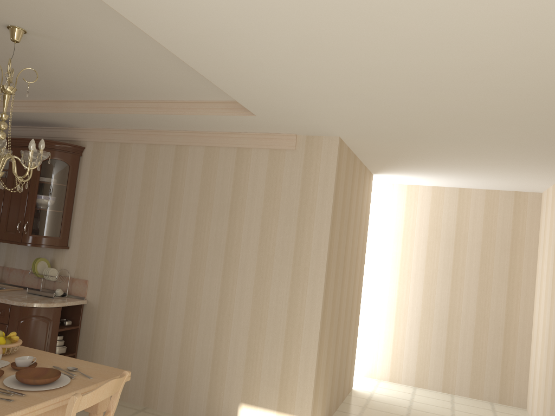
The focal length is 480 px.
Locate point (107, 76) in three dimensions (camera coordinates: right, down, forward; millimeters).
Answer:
(-1182, -915, 3334)

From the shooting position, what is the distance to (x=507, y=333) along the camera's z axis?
5627 millimetres

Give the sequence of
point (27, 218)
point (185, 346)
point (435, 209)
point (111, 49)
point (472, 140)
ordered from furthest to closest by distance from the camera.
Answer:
point (435, 209) > point (27, 218) > point (185, 346) > point (472, 140) > point (111, 49)

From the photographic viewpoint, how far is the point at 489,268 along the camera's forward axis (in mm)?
5760

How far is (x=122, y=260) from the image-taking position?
452 cm

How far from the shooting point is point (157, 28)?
7.21 ft

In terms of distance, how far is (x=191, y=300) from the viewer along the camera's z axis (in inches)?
167

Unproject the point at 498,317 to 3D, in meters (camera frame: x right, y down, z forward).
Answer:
(2.61, 1.29, 5.67)

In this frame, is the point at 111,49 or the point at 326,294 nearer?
the point at 111,49

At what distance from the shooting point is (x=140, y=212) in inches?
177

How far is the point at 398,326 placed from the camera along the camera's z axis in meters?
6.04

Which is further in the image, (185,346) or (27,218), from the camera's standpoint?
(27,218)

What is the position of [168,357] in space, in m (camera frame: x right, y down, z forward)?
(-0.97, 1.33, 4.25)

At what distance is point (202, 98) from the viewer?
11.9ft

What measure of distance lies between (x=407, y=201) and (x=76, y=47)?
176 inches

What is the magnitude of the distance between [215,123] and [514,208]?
384cm

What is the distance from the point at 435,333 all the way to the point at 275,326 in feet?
9.21

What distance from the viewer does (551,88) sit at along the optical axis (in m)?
2.39

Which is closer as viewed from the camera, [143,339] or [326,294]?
[326,294]

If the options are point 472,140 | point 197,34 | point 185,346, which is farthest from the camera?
point 185,346

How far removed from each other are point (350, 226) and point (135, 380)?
2451mm

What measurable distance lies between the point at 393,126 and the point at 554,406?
2.91 metres

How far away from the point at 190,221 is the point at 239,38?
238 cm
